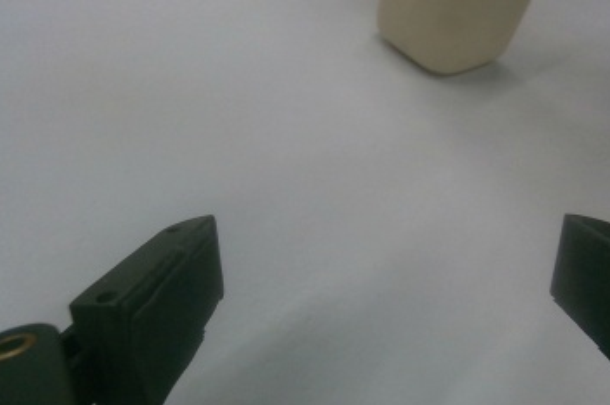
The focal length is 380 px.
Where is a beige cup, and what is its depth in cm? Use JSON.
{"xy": [453, 33], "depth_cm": 22.8}
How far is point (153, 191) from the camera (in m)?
0.161
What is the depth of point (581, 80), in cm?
28.9
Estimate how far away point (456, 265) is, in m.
0.161
